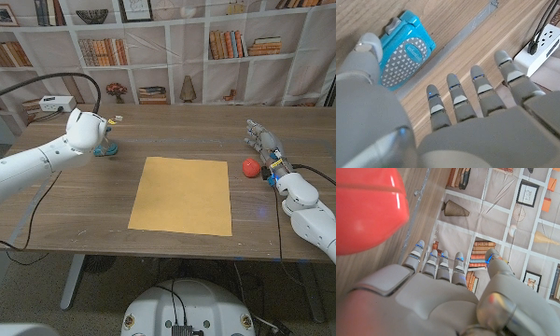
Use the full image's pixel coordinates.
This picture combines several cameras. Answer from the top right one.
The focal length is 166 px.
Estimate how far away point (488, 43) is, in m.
0.33
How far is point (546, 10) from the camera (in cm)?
38.3
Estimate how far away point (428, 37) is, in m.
0.19
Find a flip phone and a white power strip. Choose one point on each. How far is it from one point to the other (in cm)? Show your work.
Flip phone: at (405, 59), depth ≈ 17.6 cm
White power strip: at (543, 48), depth ≈ 42.6 cm
Gap across the image ≈ 31.5 cm
Depth gap = 42.6 − 17.6 = 25.0 cm
Total distance = √(gap across the image² + depth gap²) = √(31.5² + 25.0²) = 40.2 cm
